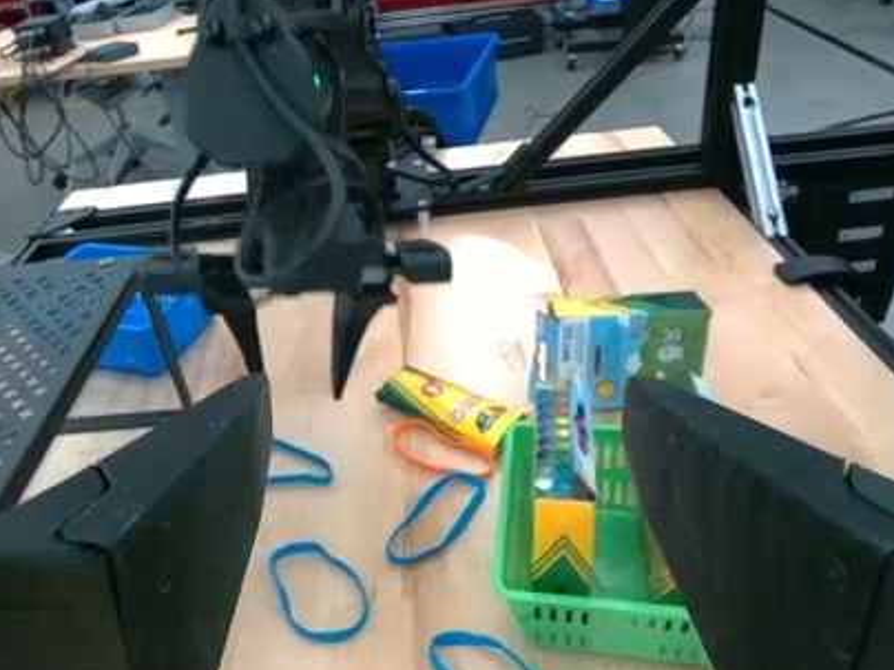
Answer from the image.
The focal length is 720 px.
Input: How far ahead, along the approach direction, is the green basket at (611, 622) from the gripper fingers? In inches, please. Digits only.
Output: 6.1
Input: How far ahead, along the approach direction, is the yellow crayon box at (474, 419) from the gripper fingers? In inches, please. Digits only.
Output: 12.5
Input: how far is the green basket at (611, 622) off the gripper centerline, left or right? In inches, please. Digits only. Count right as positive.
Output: +3.5
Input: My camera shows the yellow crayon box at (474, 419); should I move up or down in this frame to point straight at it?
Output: down
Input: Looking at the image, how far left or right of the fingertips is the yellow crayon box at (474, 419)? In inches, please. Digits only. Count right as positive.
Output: +1.8
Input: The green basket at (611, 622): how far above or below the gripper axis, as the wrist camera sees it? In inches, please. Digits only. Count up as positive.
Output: -7.7
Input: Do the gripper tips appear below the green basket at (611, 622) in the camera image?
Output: no
